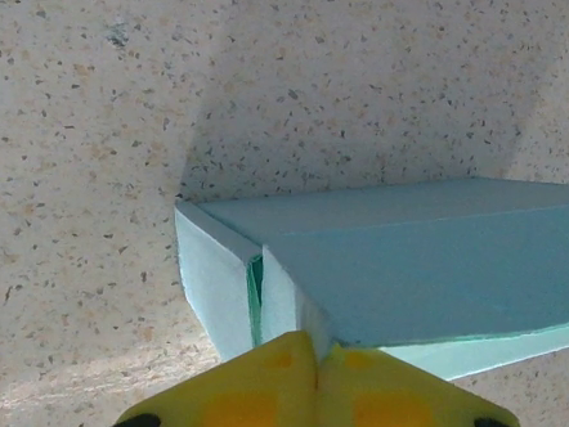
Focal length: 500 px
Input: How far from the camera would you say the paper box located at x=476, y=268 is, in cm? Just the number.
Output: 11.6
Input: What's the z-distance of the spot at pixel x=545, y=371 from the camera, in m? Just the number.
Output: 0.301
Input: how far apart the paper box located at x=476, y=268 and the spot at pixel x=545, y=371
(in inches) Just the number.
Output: 9.1
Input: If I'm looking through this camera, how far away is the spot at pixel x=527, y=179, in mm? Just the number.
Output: 266
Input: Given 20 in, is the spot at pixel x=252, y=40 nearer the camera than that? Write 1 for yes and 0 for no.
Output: 1
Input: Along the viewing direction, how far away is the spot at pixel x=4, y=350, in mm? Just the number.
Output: 196
